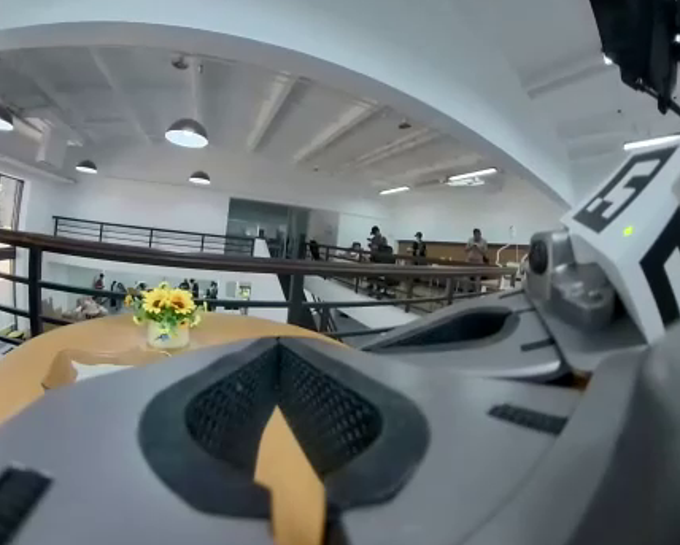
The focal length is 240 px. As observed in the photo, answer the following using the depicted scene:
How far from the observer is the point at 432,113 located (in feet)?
4.733

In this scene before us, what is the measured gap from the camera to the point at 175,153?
4.040 m

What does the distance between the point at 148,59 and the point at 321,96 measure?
8.559ft

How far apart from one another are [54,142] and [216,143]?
3.333 meters

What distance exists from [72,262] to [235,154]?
469.5cm

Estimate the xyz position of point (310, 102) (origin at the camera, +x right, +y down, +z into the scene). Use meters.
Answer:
(-0.348, -2.747, 3.299)

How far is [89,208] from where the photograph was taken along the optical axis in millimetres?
3336

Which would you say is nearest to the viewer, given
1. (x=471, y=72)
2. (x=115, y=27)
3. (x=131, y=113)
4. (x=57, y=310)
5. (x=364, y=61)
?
(x=115, y=27)

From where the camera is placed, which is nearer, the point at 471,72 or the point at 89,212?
the point at 471,72

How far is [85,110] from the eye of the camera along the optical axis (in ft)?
6.591

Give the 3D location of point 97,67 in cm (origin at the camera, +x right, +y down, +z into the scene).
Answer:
(-301.8, -260.2, 133.0)

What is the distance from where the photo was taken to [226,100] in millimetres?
2960

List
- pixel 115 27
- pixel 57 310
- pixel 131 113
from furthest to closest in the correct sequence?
pixel 57 310 > pixel 131 113 > pixel 115 27

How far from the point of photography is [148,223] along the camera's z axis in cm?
416.9

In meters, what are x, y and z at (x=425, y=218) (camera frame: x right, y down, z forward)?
(2.136, -1.267, 5.974)

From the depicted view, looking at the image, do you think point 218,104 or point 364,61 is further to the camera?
point 218,104

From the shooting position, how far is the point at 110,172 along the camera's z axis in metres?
3.367

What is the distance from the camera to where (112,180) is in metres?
3.463

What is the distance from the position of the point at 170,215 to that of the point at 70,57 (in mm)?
3741

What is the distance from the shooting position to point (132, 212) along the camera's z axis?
3.913 metres

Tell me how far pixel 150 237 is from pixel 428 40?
587.7cm

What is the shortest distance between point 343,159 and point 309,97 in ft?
7.511
